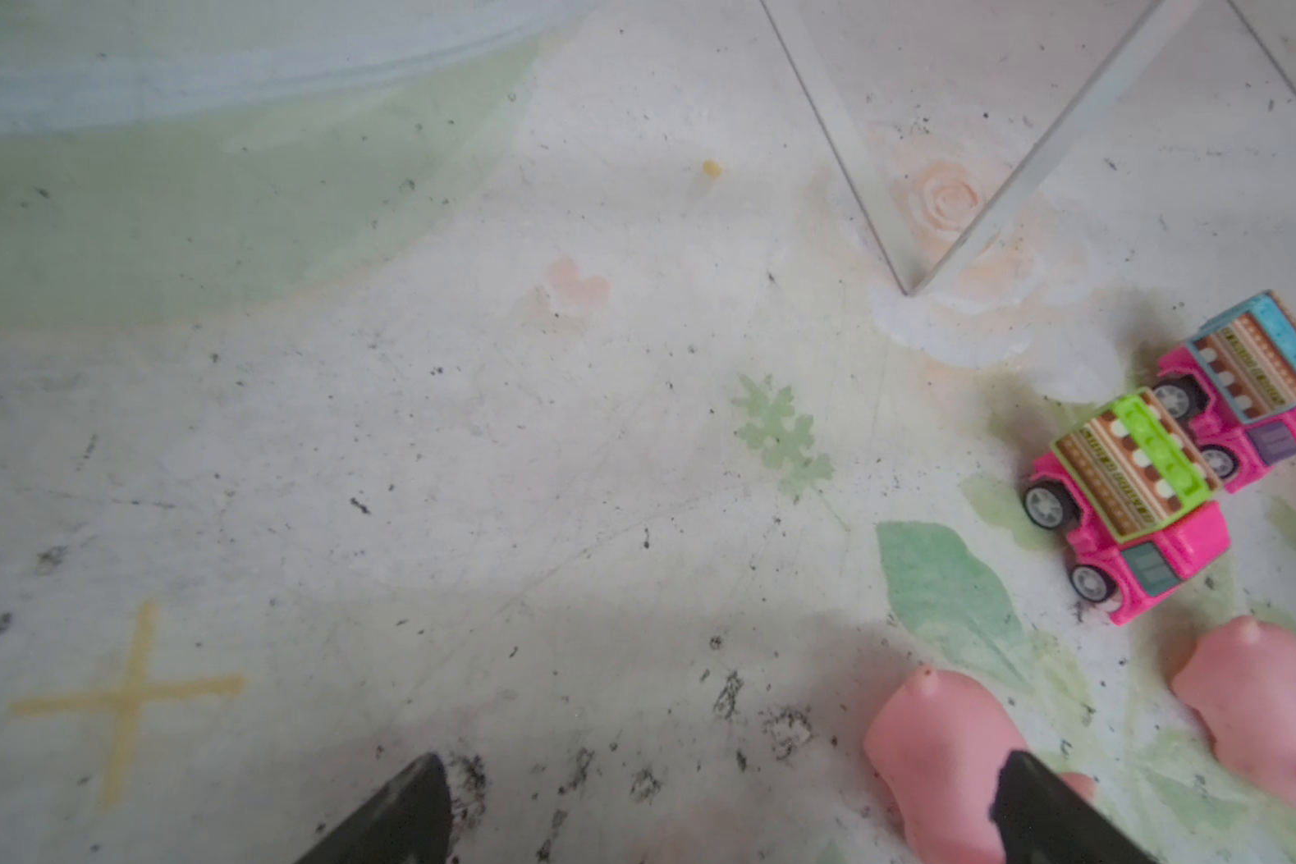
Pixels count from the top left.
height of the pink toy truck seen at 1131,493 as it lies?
3.4 cm
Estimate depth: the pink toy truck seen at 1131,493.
13.3 cm
